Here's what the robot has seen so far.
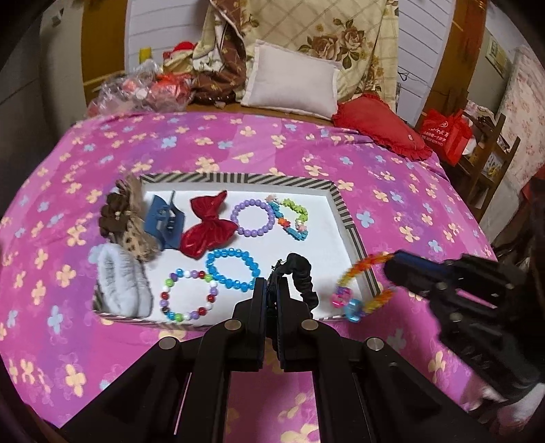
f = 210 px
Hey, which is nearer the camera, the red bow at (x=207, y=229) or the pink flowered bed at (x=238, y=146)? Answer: The red bow.
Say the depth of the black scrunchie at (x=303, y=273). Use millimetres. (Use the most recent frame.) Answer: About 127 mm.
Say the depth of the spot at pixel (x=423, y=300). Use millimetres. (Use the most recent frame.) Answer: About 259 mm.
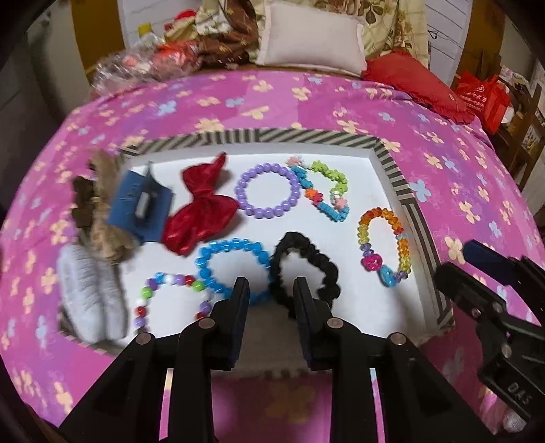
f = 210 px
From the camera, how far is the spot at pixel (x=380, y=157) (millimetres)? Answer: About 225 mm.
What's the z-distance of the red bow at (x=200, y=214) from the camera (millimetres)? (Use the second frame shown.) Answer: About 174 mm.
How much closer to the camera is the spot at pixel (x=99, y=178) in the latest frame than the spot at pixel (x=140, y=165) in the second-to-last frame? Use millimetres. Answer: 217 mm.
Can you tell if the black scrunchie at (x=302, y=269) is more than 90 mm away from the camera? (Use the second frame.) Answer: Yes.
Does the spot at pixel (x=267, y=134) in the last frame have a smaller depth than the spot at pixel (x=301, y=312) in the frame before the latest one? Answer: No.
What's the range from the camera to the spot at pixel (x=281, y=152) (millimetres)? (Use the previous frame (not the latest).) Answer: About 436 mm.
